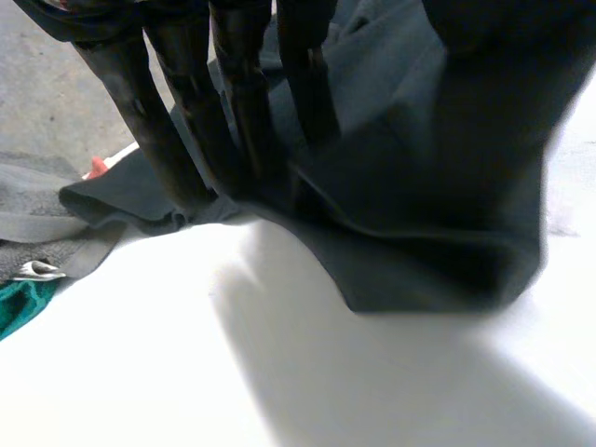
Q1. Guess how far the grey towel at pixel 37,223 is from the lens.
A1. 25.7cm

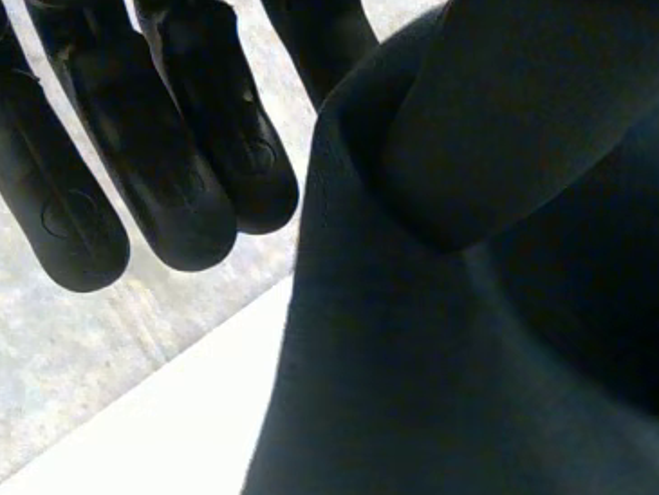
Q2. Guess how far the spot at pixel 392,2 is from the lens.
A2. 86.7cm

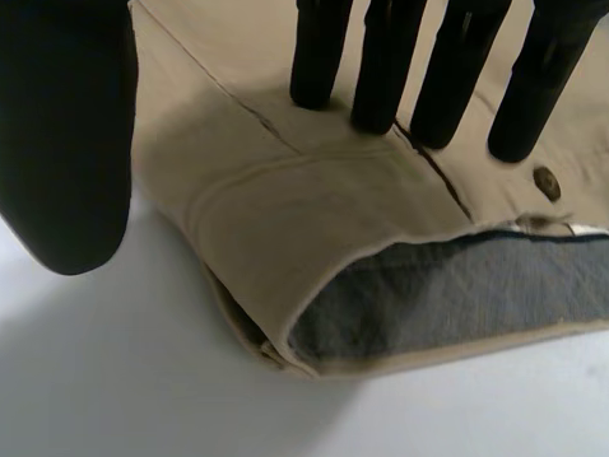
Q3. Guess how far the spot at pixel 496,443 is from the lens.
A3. 14.5cm

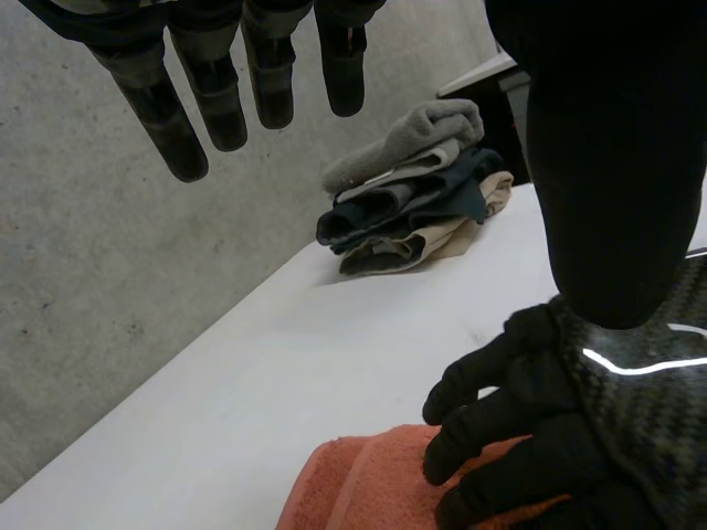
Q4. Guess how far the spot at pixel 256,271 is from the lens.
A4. 84.9cm

